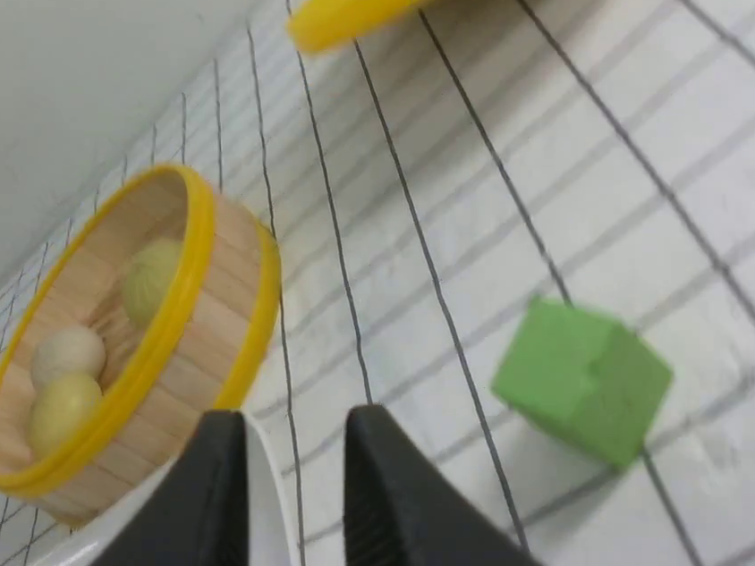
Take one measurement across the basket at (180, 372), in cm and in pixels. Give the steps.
True span ≈ 20.6 cm
Edges: (29, 501), (239, 204)
Span in pixels = sqrt((239 - 29)^2 + (501 - 204)^2) = 364 px
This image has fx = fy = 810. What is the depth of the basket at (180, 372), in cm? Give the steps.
Distance from the camera = focal length * true span / span in pixels = 810 * 20.6 / 364 = 45.8 cm
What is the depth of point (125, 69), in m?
0.790
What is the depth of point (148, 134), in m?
0.820
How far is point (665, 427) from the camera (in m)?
0.252
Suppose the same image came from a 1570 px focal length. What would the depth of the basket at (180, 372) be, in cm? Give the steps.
Distance from the camera = focal length * true span / span in pixels = 1570 * 20.6 / 364 = 88.9 cm
